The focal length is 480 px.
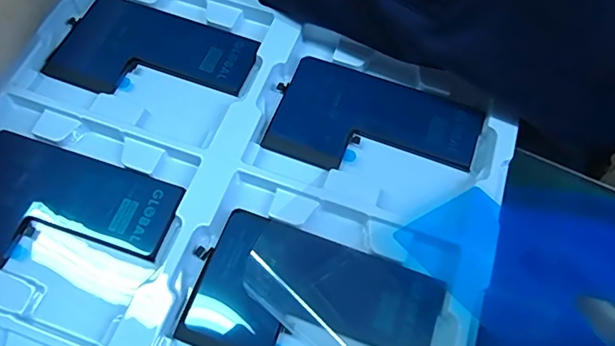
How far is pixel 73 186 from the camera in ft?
0.82

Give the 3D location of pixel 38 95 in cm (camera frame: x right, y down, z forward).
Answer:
(-14.7, -4.3, 26.5)

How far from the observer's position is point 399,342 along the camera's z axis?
0.725 feet

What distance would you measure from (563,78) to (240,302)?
18.6cm

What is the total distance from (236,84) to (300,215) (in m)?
0.09

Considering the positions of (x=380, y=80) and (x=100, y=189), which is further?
(x=380, y=80)

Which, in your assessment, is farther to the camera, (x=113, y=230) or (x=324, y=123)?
(x=324, y=123)

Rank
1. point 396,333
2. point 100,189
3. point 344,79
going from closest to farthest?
point 396,333, point 100,189, point 344,79

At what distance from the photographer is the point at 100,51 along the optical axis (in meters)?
0.28

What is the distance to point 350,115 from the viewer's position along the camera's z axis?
267 millimetres

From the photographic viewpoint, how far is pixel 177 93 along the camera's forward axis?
27.5 centimetres

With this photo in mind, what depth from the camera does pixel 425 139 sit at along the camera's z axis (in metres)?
0.26

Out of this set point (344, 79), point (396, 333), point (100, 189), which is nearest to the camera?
point (396, 333)

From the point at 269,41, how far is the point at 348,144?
77mm

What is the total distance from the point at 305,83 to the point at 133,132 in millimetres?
97

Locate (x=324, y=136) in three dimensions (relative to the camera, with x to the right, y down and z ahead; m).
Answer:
(0.009, -0.020, 0.263)

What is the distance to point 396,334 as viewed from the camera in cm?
22.2

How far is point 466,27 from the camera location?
22.0cm

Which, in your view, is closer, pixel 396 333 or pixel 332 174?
pixel 396 333

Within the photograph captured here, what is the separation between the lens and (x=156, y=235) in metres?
0.24

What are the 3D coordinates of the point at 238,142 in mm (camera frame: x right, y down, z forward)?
(-36, -16, 251)

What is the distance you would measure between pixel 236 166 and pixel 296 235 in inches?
1.82

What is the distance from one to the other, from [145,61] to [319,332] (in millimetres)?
180
